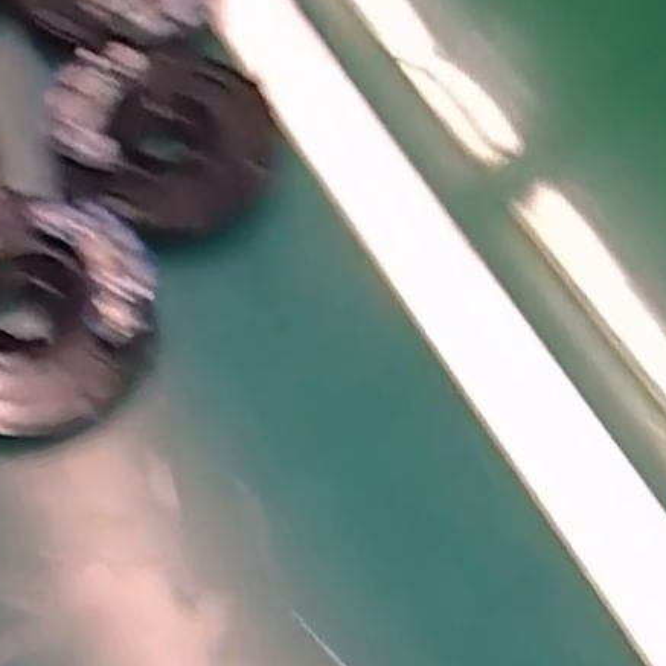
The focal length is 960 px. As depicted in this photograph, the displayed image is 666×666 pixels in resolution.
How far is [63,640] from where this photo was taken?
0.309 m

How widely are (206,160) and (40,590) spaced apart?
7.75 inches

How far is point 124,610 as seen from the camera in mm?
317

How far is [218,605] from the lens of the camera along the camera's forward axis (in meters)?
0.324

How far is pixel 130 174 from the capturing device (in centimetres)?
39.8

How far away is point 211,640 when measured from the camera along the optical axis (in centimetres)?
31.9

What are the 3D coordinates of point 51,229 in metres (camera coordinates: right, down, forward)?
(-0.112, -0.041, 0.369)

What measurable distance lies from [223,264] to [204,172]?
1.69 inches

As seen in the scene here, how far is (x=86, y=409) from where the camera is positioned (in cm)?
34.7

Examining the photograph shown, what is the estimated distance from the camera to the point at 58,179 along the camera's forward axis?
15.50 inches

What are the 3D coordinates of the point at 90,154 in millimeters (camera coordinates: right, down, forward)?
(-102, -75, 393)

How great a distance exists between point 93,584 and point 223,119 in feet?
0.698

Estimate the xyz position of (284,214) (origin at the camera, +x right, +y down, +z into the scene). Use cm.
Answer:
(-2.3, -5.3, 43.1)

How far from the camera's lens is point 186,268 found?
16.82 inches

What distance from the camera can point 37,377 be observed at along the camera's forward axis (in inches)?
13.54

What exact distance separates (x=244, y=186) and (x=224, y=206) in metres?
0.012
